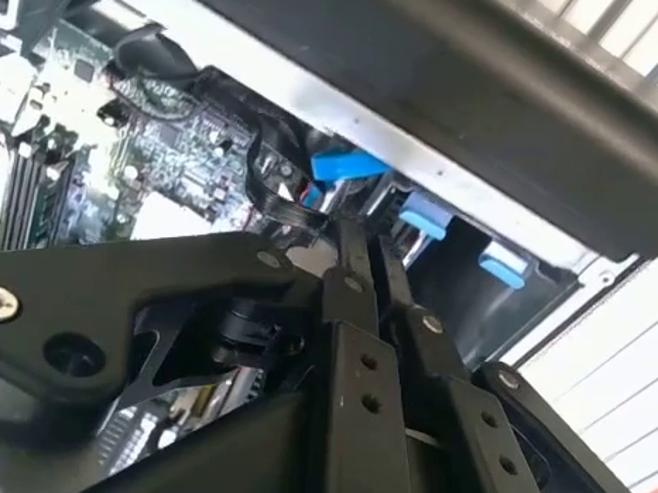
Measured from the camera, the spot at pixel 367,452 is 7.3 cm away.
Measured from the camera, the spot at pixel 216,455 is 7.2 cm away.
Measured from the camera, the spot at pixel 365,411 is 8.1 cm away.
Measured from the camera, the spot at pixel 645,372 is 38.5 cm away.
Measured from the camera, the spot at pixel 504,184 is 15.9 cm away.
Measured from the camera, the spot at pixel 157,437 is 47.6 cm away.
